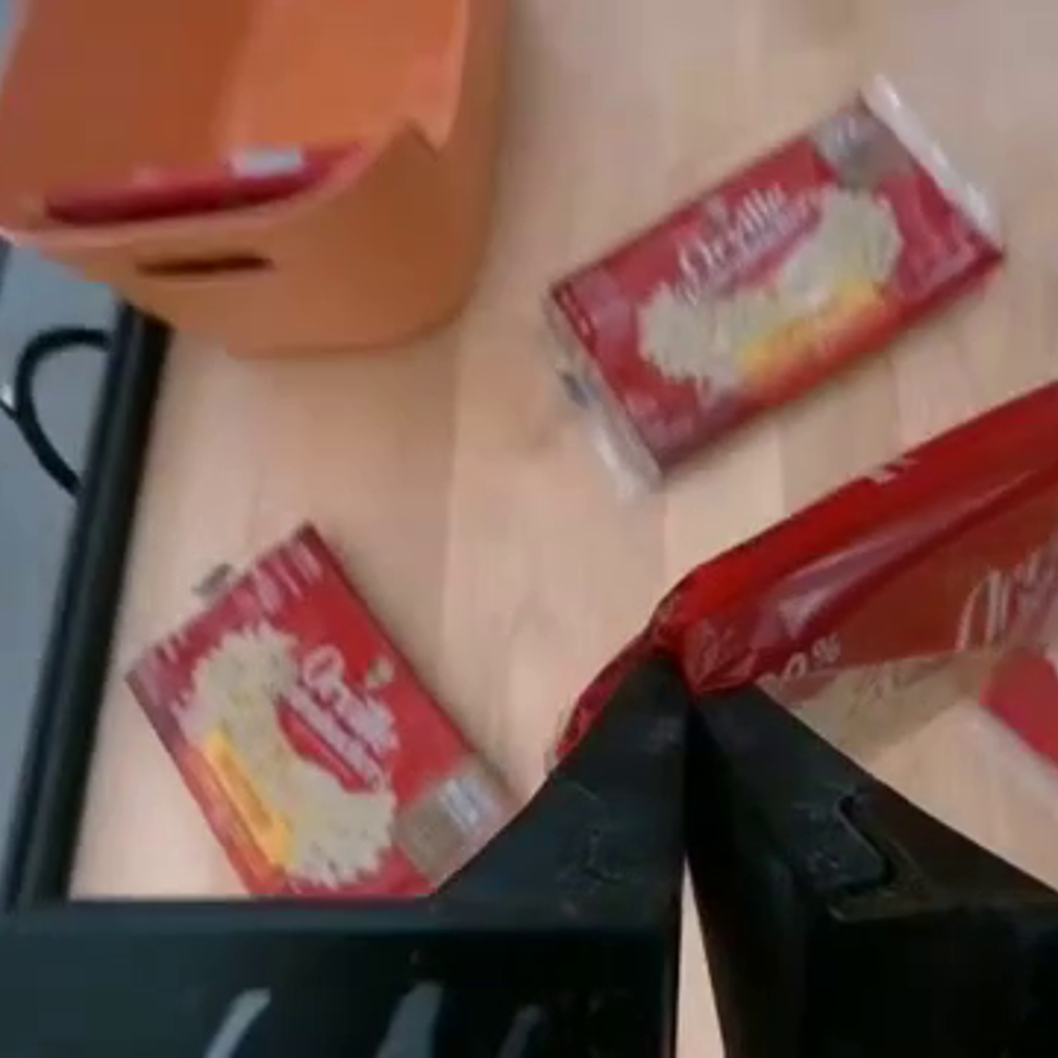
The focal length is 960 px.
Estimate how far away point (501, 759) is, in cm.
36.7
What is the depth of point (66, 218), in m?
0.373
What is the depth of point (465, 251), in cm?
41.2
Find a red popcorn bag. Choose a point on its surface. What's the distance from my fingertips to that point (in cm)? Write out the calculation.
Where the fingertips would meet: at (697, 704), depth: about 11.0 cm
Red popcorn bag: at (774, 280), depth: about 39.0 cm
Forward = object depth - fingertip depth = 39.0 - 11.0 = 28.0 cm
Right of the fingertips: about 5.7 cm
Down from the fingertips: about -12.5 cm
Total distance = sqrt(forward^2 + right^2 + down^2) = sqrt(28.0^2 + 5.7^2 + (-12.5)^2) = 31.2 cm
